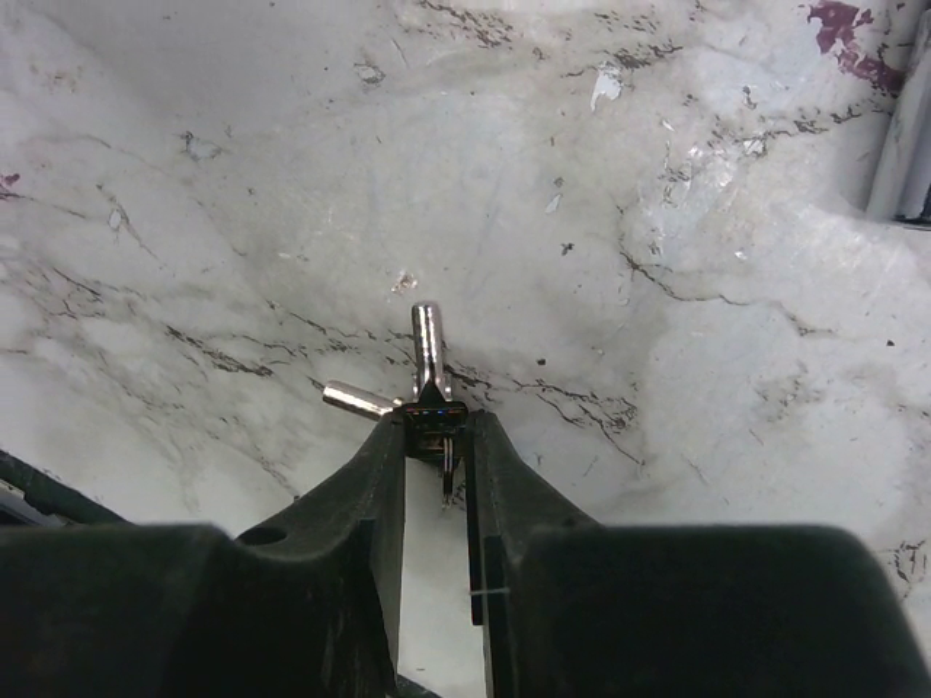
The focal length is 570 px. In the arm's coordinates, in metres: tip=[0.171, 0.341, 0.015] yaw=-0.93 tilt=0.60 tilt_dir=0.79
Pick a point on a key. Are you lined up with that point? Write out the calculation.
Key: pixel (425, 348)
Going straight down, the gripper lands at: (447, 427)
Gap right in the picture ≈ -0.005 m
Gap up in the picture ≈ 0.021 m
Picture right, in the arm's axes = (cos(yaw), sin(yaw)) = (cos(-0.93), sin(-0.93)) = (0.598, -0.802)
Picture up, in the arm's axes = (-sin(yaw), cos(yaw)) = (0.802, 0.598)
Move = gap right × picture right + gap up × picture up = -0.005 × (0.598, -0.802) + 0.021 × (0.802, 0.598) = (0.014, 0.017) m
Goal = tip + move = (0.171, 0.341) + (0.014, 0.017) = (0.185, 0.358) m
Length of the move = √(0.014² + 0.017²) = 0.022 m
Lined up (within 0.02 m)? 0.022 ≥ 0.02, so no
